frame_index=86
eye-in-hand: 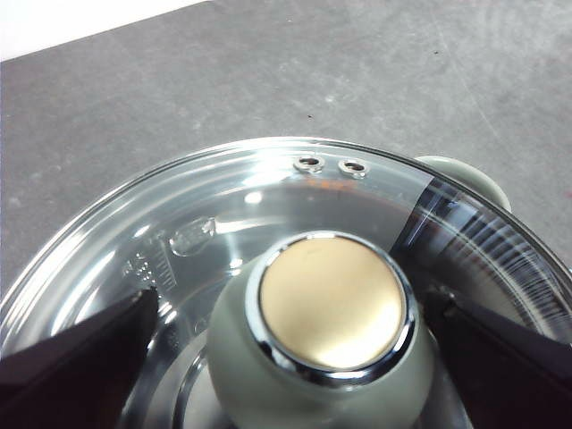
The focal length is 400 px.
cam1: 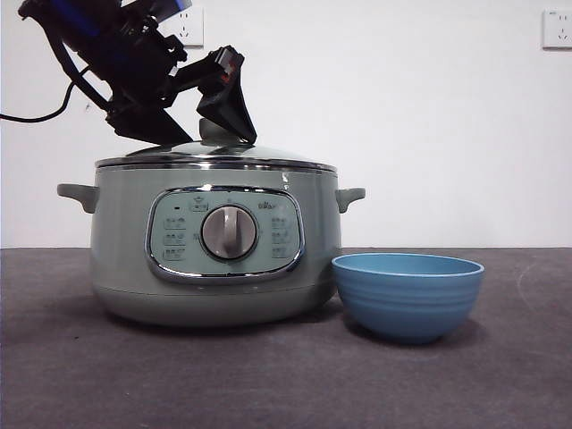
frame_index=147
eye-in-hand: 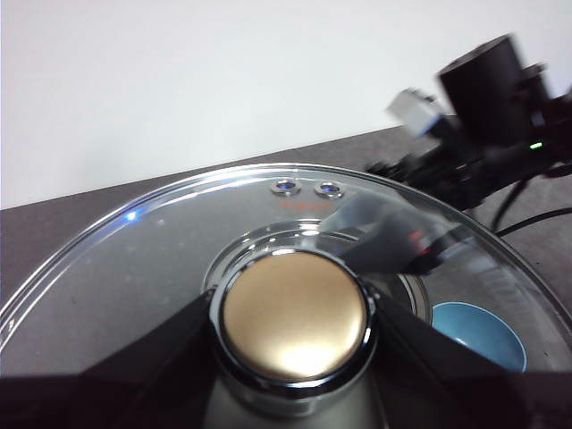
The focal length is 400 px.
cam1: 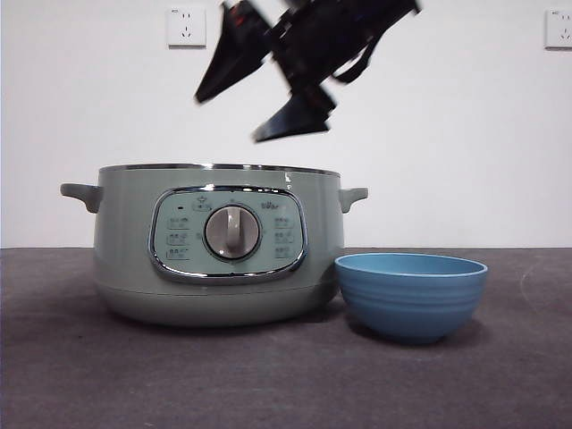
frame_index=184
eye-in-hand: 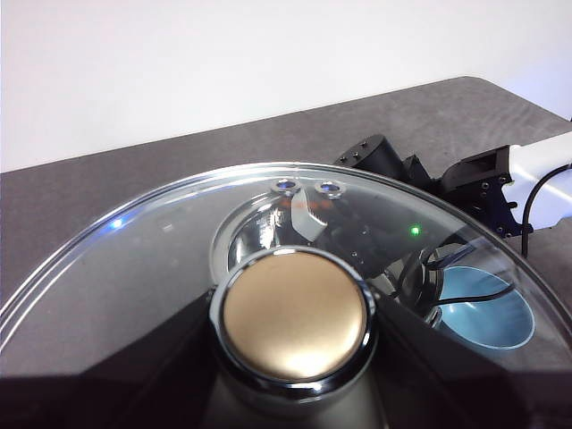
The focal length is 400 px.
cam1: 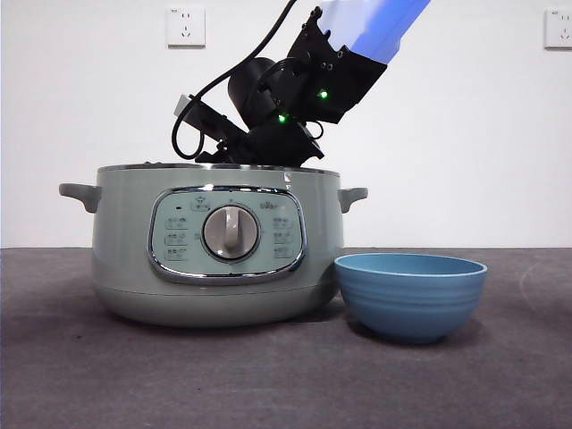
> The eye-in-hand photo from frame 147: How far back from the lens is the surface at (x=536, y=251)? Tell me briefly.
Maybe 683 millimeters.
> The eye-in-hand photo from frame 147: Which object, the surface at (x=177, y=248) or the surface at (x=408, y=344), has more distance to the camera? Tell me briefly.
The surface at (x=177, y=248).
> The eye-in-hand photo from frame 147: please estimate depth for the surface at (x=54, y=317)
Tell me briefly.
About 157 millimeters.
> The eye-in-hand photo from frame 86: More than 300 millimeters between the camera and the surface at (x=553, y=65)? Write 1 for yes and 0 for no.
1
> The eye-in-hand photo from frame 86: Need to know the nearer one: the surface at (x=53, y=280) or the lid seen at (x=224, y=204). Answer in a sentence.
The surface at (x=53, y=280) is nearer the lens.
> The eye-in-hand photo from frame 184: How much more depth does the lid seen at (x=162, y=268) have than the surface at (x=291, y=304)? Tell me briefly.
Looks like 66 millimeters.
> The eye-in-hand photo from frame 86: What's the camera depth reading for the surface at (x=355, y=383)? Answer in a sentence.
The camera is 94 millimeters from the surface at (x=355, y=383).
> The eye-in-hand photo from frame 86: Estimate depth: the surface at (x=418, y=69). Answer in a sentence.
It's 507 millimeters away.
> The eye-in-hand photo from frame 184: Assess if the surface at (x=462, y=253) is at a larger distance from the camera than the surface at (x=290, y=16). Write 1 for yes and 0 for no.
0
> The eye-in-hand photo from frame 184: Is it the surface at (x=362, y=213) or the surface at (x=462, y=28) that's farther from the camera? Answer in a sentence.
The surface at (x=462, y=28) is further.
